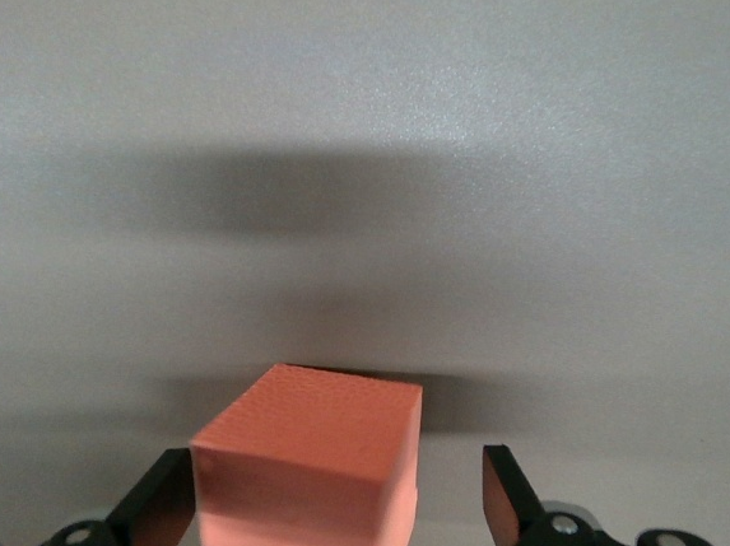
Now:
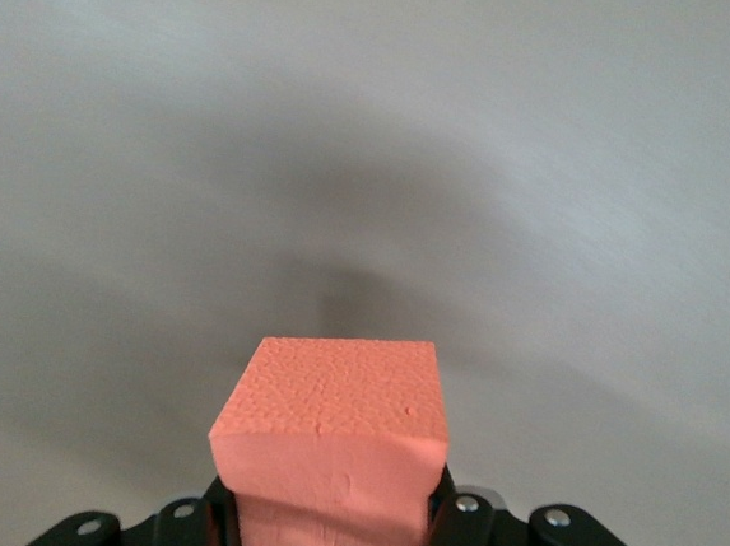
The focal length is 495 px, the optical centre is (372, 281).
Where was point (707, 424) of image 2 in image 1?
[151, 230]
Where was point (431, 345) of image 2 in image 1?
moved
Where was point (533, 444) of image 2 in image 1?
out of view
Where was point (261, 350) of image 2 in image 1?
moved
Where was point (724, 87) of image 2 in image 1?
out of view
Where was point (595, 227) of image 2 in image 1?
out of view
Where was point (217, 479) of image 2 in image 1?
on the gripper
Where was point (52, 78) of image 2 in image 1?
out of view
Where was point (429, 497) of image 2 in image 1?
on the gripper
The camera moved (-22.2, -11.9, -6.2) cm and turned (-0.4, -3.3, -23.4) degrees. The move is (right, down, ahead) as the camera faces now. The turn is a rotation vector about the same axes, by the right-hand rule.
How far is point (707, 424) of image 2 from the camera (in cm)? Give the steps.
Match in image 1: (151, 230)
Lens distortion: small
Without the rotation = (151, 230) rotated by (0.4, 3.3, 23.4) degrees = (221, 152)
Shift in x = 221 - 707 = -486 px
Pixels from centre = 221 - 372 = -151 px
Depth = (focal length * move right - pixels from centre * move ahead) / shift = (495 * (-22.2) - (-151) * (-6.2)) / (-486) = (-10989 - 936.2) / (-486) = -11925.2 / (-486) = 24.5 cm
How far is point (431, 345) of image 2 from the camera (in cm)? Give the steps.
Match in image 1: it moved, so can't triangulate
Estimated depth: about 15.7 cm
